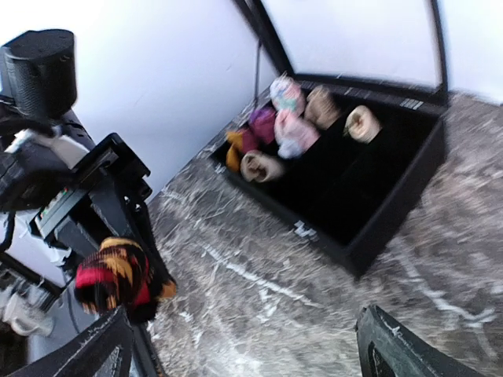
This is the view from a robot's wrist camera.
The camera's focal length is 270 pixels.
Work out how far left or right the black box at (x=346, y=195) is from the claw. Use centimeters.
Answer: Best guess: 13.7 cm to the right.
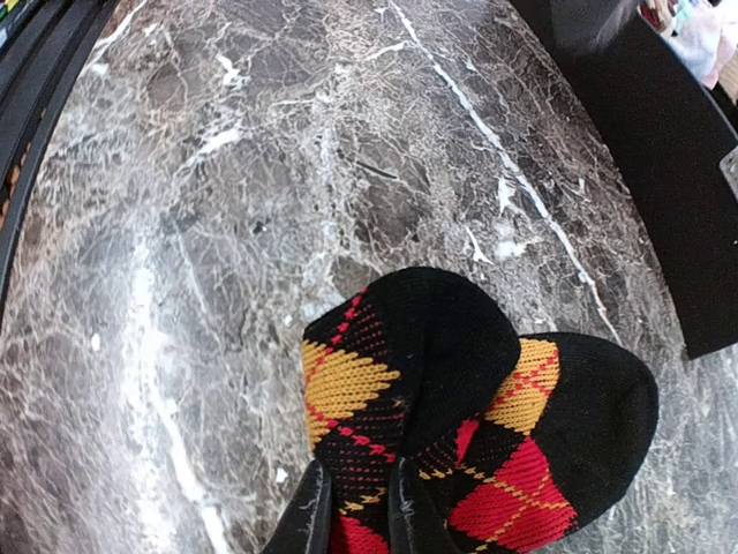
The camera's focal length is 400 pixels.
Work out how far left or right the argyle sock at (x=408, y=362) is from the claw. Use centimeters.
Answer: Best guess: 1.1 cm to the right.
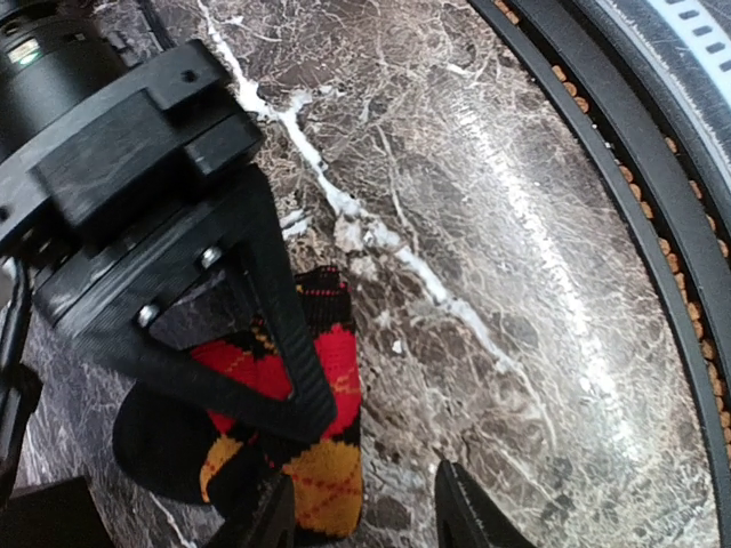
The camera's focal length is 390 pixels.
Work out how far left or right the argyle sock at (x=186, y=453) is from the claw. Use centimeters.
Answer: Best guess: 7.3 cm to the left.
